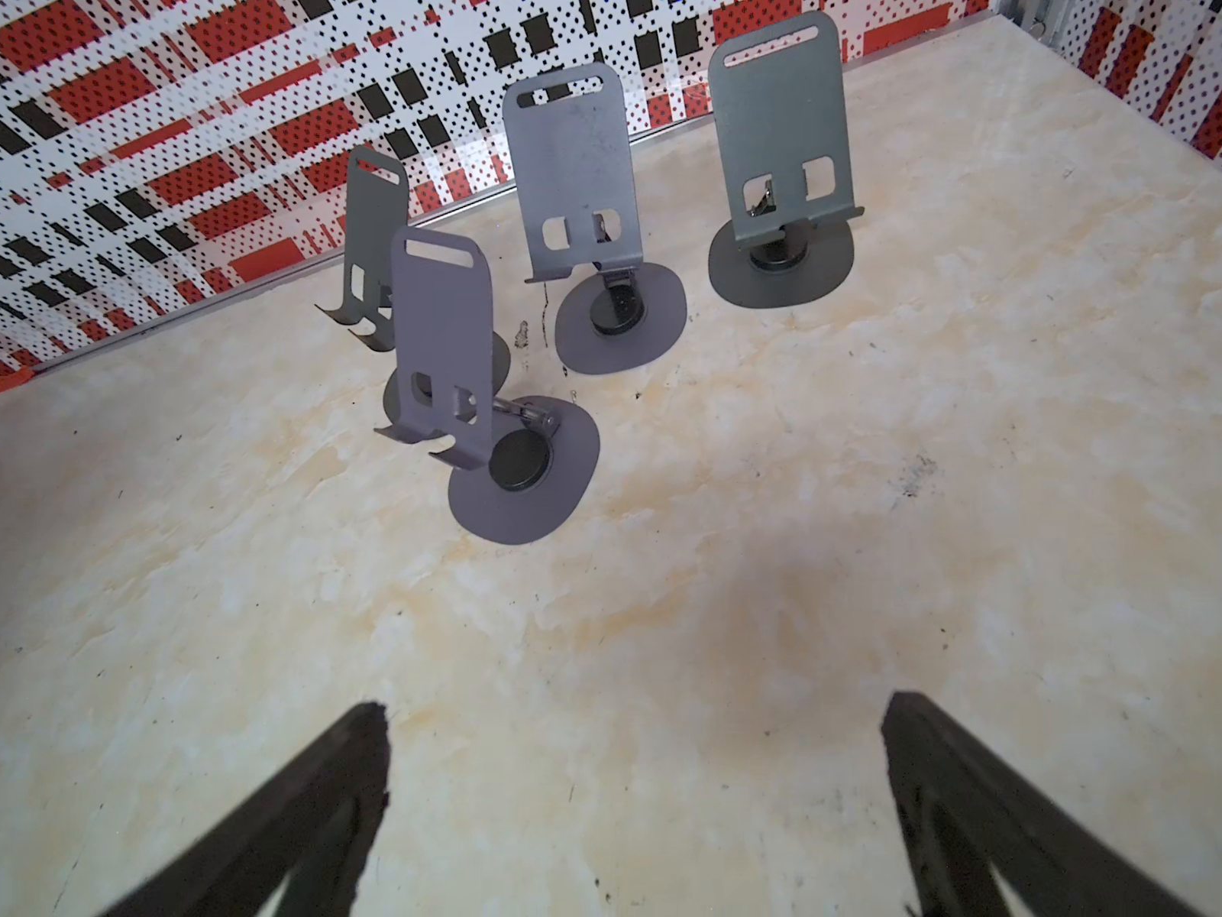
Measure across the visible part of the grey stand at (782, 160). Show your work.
Real span ≈ 6.0 cm
Opposite edges: (722, 160), (849, 160)
Span in the image = 849 − 722 = 127 px
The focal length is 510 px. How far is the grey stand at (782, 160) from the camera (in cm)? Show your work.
Depth = focal length × real span ÷ span in the image = 510 × 6.0 ÷ 127 = 24.1 cm
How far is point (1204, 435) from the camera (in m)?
0.20
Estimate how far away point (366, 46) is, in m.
0.38
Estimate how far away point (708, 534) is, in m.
0.23
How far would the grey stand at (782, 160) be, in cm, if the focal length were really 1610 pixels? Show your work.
Depth = focal length × real span ÷ span in the image = 1610 × 6.0 ÷ 127 = 76.1 cm
